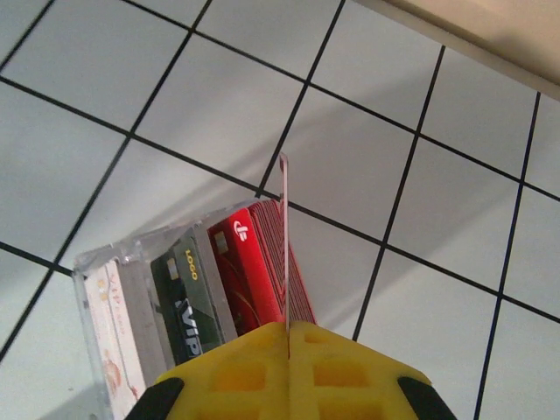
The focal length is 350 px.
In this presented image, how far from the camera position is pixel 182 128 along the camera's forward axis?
0.251m

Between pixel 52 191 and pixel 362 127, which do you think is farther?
pixel 362 127

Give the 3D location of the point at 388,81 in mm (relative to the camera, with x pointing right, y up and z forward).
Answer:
(93, 112, 293)

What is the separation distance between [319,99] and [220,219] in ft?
0.495

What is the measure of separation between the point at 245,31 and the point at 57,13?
0.140 m

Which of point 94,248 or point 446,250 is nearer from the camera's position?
point 94,248

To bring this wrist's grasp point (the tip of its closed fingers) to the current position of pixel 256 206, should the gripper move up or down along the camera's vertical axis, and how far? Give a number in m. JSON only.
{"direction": "up", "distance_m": 0.038}

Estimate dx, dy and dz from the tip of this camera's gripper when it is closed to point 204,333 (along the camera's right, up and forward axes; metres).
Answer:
(-0.039, -0.024, 0.075)

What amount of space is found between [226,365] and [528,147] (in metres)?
0.340

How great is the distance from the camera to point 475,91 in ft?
1.007

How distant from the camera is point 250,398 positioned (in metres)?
0.057

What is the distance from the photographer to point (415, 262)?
258 mm

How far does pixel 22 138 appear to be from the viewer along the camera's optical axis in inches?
9.07

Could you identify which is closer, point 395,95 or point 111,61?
point 111,61

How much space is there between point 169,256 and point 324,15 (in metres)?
0.246

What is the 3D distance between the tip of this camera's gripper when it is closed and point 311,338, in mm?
15

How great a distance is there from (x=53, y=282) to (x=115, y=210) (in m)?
0.057

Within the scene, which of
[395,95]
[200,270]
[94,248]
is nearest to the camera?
[200,270]

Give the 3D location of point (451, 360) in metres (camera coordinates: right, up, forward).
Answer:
(0.123, -0.105, 0.246)

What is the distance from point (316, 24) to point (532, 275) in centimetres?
27.3

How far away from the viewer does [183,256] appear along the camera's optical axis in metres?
0.176

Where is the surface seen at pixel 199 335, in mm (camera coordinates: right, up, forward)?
(-40, -60, 171)

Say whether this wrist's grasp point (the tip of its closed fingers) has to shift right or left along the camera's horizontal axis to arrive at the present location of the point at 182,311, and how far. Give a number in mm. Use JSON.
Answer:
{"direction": "left", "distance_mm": 52}

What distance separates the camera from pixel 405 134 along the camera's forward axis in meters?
0.284

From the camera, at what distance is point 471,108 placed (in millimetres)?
302

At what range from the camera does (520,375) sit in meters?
0.252

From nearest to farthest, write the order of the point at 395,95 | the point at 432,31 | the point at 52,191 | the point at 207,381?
the point at 207,381
the point at 52,191
the point at 395,95
the point at 432,31
